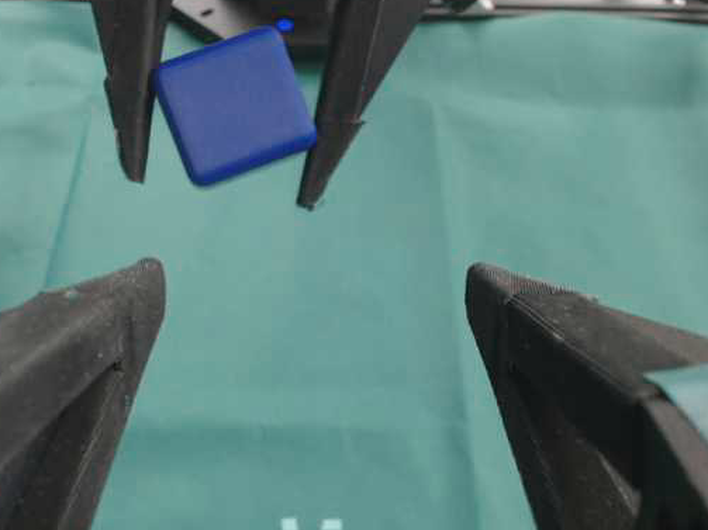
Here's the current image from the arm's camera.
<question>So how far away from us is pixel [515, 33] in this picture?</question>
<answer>I'd say 66.5cm.</answer>
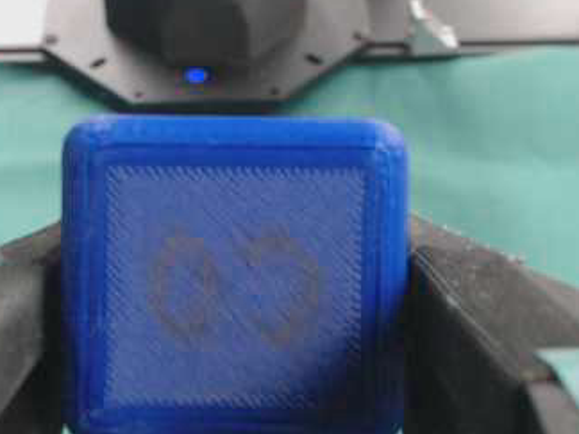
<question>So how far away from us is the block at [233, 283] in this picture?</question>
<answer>I'd say 14.0cm.</answer>
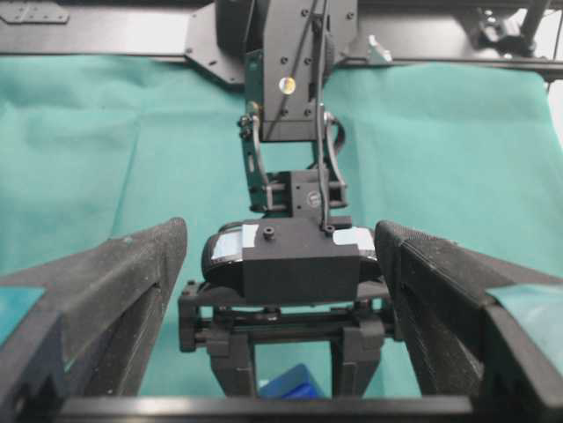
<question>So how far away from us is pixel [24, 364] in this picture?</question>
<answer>I'd say 8.8cm.</answer>
